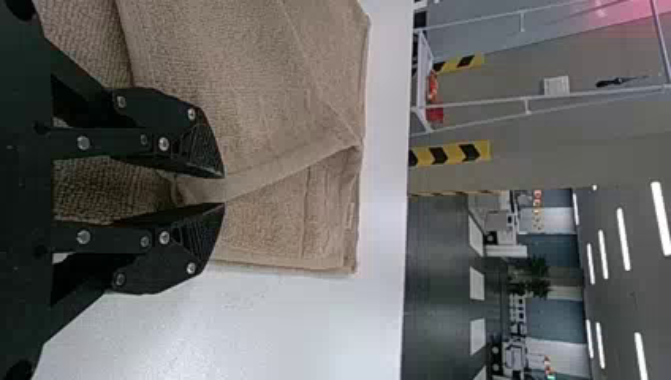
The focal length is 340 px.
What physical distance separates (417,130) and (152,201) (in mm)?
2111

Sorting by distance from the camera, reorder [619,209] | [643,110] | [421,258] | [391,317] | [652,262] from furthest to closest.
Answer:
[619,209] → [652,262] → [421,258] → [643,110] → [391,317]

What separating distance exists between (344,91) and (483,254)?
8305 mm

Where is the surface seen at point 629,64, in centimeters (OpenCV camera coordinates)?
(150.4, -64.9, 177.7)

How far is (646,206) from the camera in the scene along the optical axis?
554.9 cm

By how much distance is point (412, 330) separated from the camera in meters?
3.199

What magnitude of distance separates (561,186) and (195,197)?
8.948ft

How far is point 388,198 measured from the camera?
19.65 inches

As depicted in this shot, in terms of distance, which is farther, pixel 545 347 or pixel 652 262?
pixel 545 347

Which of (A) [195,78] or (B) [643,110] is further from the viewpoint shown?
(B) [643,110]

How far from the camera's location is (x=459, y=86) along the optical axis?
2209 millimetres

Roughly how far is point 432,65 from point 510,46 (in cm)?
48.2

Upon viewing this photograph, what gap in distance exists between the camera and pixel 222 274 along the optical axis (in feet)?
0.767

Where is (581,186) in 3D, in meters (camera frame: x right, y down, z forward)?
(1.671, -0.018, 2.363)

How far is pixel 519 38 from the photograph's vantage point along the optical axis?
6.905 feet

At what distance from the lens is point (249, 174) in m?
0.250

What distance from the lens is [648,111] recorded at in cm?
167.4

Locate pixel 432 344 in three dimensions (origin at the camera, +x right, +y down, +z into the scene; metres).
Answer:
(1.014, 1.713, 3.761)

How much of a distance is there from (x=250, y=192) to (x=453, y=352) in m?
5.114

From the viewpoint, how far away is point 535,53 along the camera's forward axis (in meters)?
2.033

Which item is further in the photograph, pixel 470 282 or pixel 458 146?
pixel 470 282

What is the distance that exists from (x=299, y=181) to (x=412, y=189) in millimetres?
2565

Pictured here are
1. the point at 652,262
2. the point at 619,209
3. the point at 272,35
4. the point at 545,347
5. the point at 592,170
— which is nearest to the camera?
the point at 272,35
